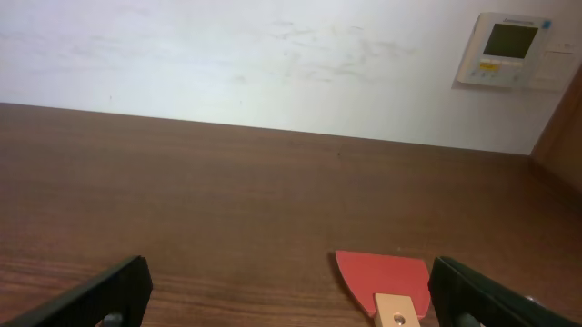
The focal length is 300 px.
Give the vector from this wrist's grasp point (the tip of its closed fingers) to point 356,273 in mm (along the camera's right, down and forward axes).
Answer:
(70, 78, 203)

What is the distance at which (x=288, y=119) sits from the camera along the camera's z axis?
0.63m

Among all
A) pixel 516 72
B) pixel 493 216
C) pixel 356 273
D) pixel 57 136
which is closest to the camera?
pixel 356 273

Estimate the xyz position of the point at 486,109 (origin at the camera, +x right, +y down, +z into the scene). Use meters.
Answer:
(0.420, -0.113, 0.622)

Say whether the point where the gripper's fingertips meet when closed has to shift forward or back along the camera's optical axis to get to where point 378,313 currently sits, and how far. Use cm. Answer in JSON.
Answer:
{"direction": "forward", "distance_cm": 16.5}

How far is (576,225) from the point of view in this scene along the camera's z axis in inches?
17.25

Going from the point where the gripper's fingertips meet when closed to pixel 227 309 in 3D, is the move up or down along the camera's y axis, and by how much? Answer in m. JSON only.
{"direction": "down", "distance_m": 0.097}

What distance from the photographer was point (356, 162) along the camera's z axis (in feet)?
1.78

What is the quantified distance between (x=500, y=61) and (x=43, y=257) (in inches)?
30.58

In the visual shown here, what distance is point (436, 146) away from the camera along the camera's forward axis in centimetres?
65.0

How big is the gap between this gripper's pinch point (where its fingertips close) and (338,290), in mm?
226

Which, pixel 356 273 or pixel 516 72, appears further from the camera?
pixel 516 72

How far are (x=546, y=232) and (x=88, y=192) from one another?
2.084 ft

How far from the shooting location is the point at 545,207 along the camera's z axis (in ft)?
1.55

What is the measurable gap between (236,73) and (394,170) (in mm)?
355

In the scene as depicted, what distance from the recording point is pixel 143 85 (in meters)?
0.60

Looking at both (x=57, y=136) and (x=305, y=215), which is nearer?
(x=305, y=215)

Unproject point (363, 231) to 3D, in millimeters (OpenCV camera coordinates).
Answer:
(95, 87, 376)

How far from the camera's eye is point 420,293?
0.28m

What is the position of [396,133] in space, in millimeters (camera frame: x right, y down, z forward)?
(236, -63, 645)

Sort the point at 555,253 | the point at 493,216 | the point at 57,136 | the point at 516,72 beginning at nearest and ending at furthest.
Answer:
the point at 555,253 < the point at 493,216 < the point at 57,136 < the point at 516,72

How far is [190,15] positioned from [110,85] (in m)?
0.22

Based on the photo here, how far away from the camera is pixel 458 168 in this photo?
566 mm

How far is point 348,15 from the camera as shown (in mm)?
543

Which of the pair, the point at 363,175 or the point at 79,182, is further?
the point at 363,175

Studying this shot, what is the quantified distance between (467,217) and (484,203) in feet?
0.22

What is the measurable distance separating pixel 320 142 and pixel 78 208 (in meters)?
0.42
